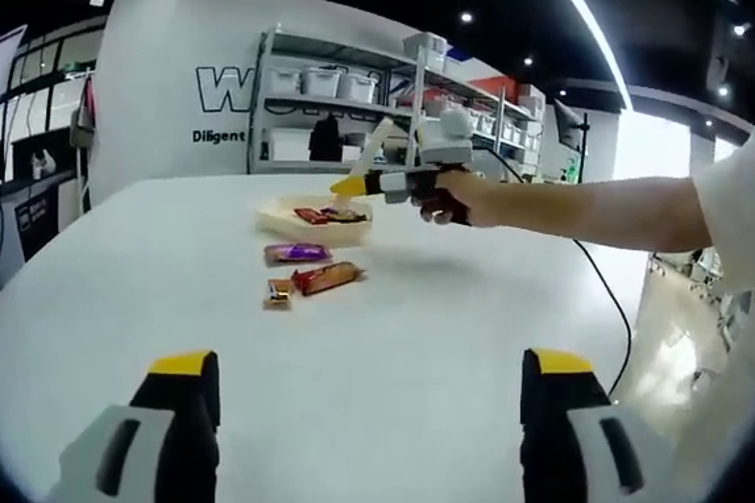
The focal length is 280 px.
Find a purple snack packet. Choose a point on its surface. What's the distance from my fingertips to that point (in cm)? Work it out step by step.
Where the fingertips would meet: at (362, 339), depth ≈ 12.4 cm
Purple snack packet: at (287, 252), depth ≈ 34.2 cm
Ahead = object depth - fingertip depth = 34.2 - 12.4 = 21.8 cm
Right of the fingertips ≈ -9.8 cm
Down from the fingertips ≈ -2.6 cm
Total distance = sqrt(ahead^2 + right^2 + down^2) = sqrt(21.8^2 + (-9.8)^2 + (-2.6)^2) = 24.0 cm
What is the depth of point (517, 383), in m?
0.174
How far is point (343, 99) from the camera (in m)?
2.101
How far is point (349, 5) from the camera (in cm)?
234.9
